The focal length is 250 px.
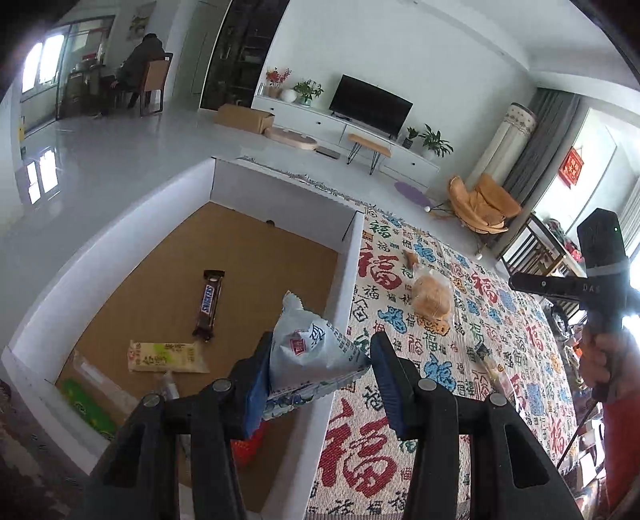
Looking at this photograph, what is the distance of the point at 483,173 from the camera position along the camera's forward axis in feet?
7.115

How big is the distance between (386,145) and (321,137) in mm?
747

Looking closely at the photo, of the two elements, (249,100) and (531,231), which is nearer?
(531,231)

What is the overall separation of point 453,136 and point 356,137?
1.198m

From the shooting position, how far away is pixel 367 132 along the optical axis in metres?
2.405

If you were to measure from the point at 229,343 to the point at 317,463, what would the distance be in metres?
0.190

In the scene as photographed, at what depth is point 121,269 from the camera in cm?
25.9

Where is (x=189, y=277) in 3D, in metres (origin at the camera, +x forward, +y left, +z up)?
(0.330, 0.200, -0.003)

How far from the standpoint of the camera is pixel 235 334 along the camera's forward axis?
0.988 ft

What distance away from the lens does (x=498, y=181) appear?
218.3 centimetres

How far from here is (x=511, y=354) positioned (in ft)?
1.533

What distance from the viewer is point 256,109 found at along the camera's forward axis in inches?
94.24

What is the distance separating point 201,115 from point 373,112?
7.138 ft

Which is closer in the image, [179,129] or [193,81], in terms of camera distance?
[179,129]

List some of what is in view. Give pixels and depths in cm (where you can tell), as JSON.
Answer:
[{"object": "yellow packet", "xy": [166, 357], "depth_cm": 23.5}, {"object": "green packet", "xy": [90, 408]}, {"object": "white box", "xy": [342, 288], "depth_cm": 29.1}]

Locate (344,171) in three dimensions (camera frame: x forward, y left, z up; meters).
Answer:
(2.312, -0.207, 1.046)

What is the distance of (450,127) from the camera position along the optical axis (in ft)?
7.375

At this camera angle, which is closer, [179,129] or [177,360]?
[177,360]
